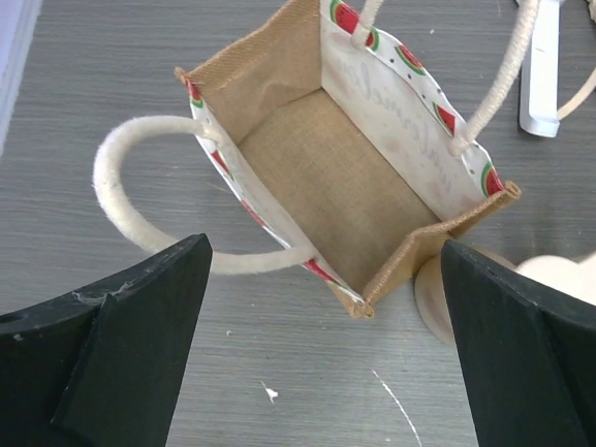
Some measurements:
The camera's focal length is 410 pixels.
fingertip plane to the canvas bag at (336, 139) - 9.4 inches.
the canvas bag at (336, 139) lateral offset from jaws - 0.3 inches to the right.
